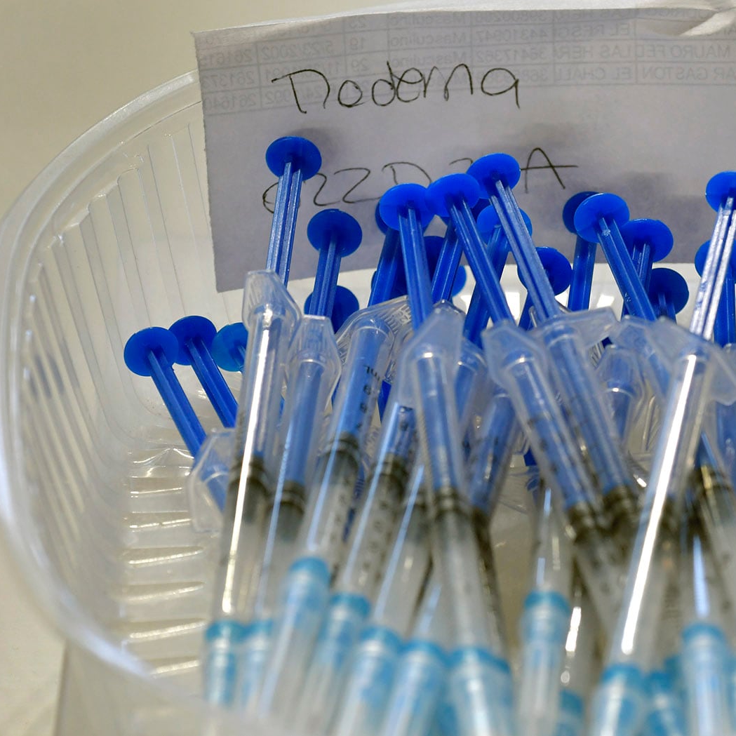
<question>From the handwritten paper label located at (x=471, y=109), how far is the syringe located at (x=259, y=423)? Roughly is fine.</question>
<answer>0.10 meters</answer>
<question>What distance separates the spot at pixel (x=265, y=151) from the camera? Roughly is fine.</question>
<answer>0.37 meters</answer>
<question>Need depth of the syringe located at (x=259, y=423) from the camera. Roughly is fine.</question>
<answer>0.31 meters</answer>
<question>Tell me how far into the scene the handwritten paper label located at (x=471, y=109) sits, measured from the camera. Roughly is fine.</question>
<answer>0.37 meters</answer>
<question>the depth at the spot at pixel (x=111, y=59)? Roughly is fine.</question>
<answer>0.46 meters</answer>
